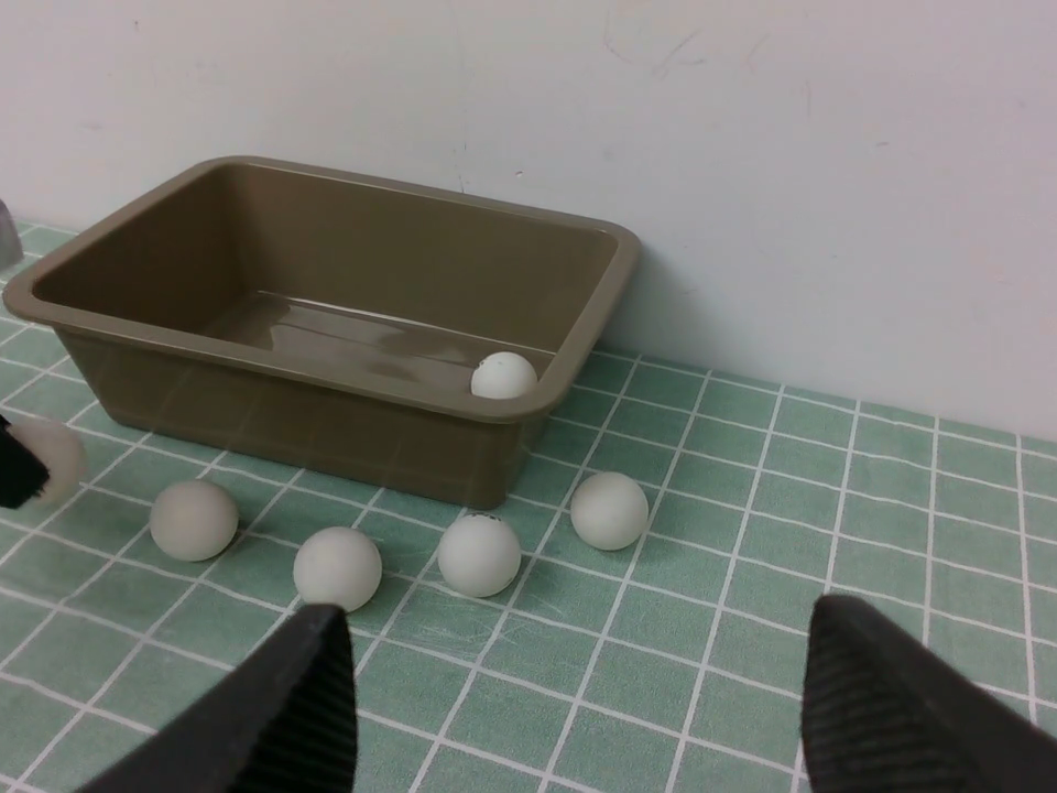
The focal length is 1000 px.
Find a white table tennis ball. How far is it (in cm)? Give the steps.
Pixel: (339, 560)
Endpoints: (295, 558), (380, 576)
Apparent span = sqrt((380 - 295)^2 + (576 - 558)^2) = 87 px
Actual span: about 4.0 cm
Depth = focal length * actual span / apparent span = 1000 * 4.0 / 87 = 46.0 cm
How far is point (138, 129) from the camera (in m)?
0.718
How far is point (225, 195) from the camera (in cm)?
67.9
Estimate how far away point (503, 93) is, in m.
0.616
